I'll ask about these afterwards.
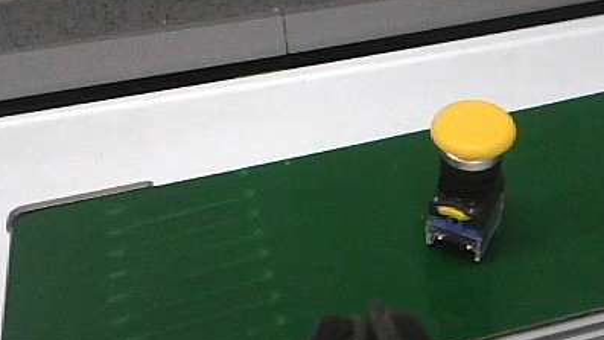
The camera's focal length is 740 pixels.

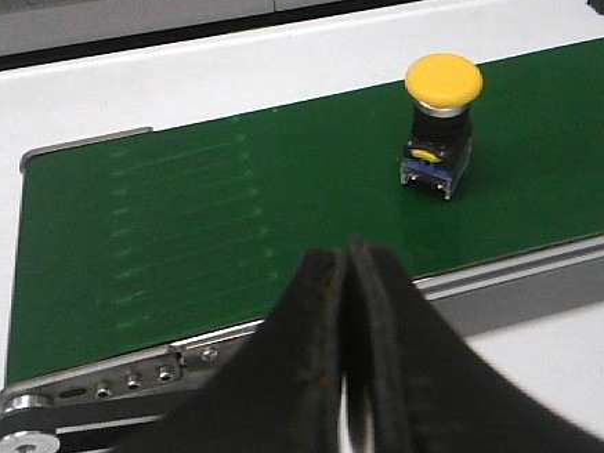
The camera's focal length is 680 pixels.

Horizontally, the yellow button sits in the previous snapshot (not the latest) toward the right.
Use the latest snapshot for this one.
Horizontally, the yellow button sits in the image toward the right.
